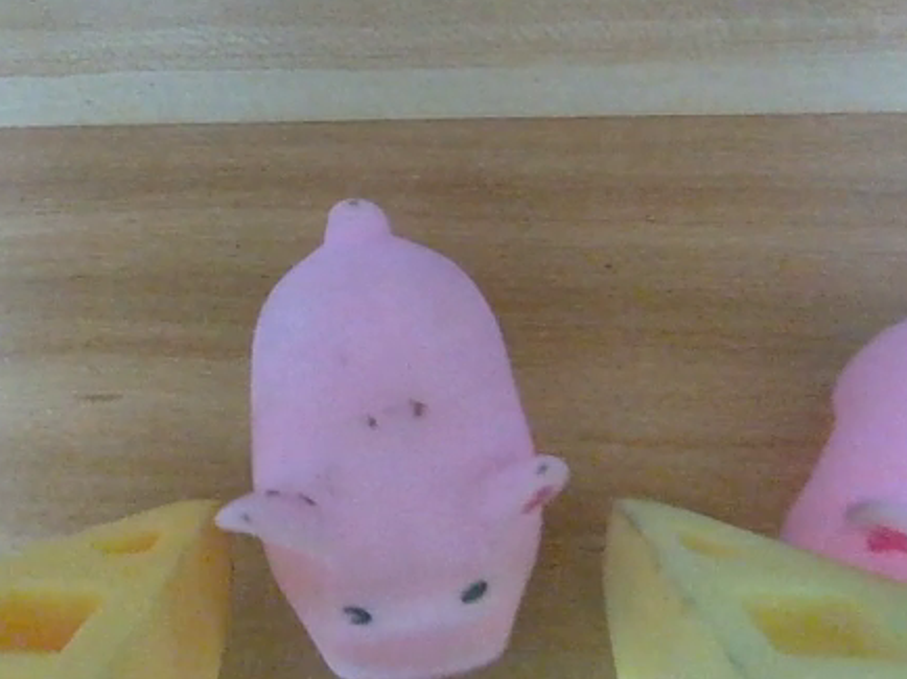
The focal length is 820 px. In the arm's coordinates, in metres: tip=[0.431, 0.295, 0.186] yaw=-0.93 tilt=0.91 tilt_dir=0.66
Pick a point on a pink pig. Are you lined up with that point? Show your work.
Pink pig: at (389, 437)
Spot straight below the gripper: (419, 542)
Gap right in the picture ≈ -0.002 m
Gap up in the picture ≈ 0.008 m
Picture right, in the arm's axes = (cos(yaw), sin(yaw)) = (cos(-0.93), sin(-0.93)) = (0.598, -0.802)
Picture up, in the arm's axes = (-sin(yaw), cos(yaw)) = (0.802, 0.598)
Move = gap right × picture right + gap up × picture up = -0.002 × (0.598, -0.802) + 0.008 × (0.802, 0.598) = (0.005, 0.006) m
Target = tip + move = (0.431, 0.295) + (0.005, 0.006) = (0.436, 0.301) m
Distance to move = √(0.005² + 0.006²) = 0.008 m
Lined up (within 0.02 m)? 0.008 < 0.02, so yes
